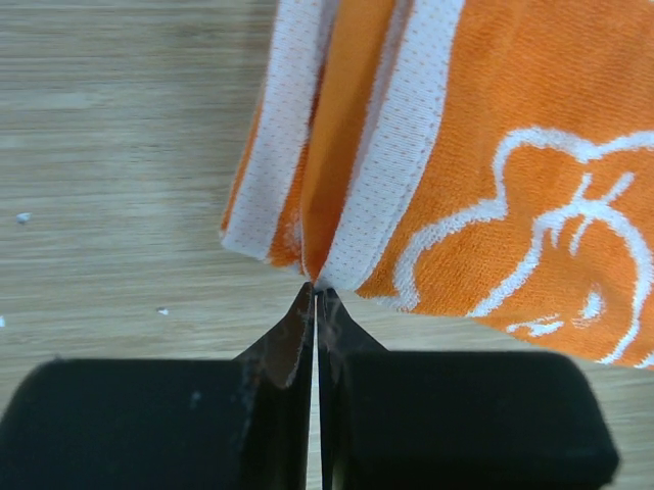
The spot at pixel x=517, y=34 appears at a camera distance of 12 centimeters.
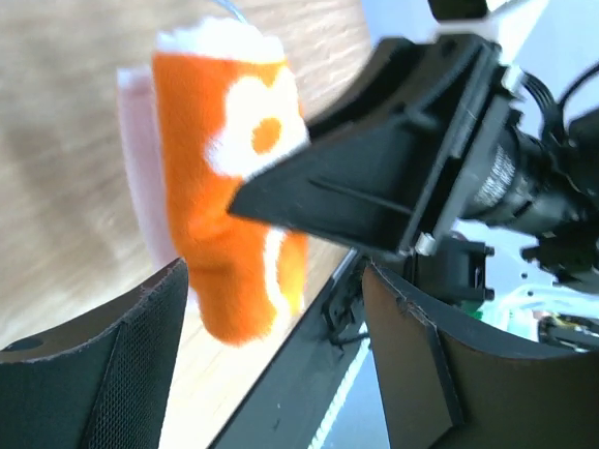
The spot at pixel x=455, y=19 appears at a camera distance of 20 centimeters.
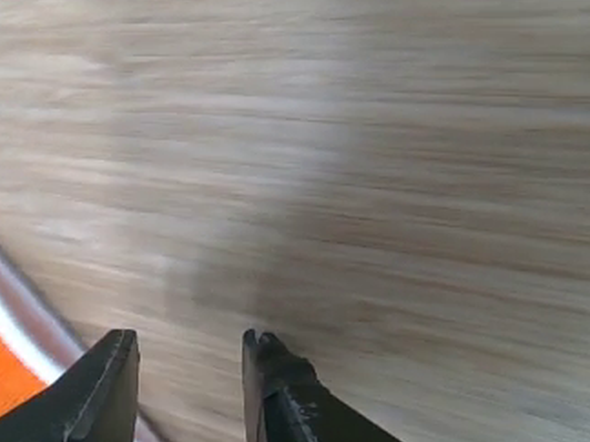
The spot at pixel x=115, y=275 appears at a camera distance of 16 centimeters.
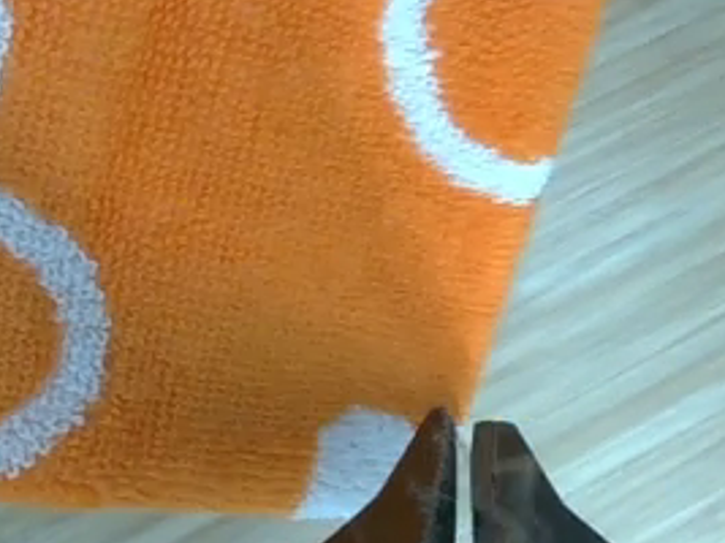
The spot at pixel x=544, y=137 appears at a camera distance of 15 centimeters.
